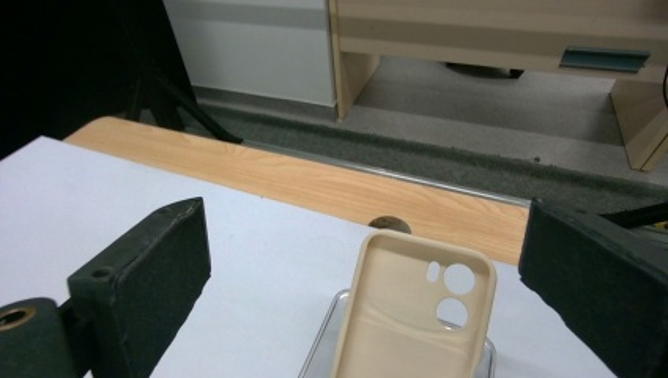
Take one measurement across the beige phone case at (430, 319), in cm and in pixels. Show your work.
Actual size ≈ 8.0 cm
Opposite edges: (350, 301), (485, 332)
Apparent size = √((485 − 350)² + (332 − 301)²) = 139 px
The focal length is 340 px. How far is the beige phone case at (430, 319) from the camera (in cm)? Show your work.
Depth = focal length × actual size / apparent size = 340 × 8.0 / 139 = 19.6 cm
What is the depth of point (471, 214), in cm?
37.9
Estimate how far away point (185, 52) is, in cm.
168.7
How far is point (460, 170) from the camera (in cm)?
133.6
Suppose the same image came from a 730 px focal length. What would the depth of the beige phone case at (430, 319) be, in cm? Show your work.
Depth = focal length × actual size / apparent size = 730 × 8.0 / 139 = 42.0 cm
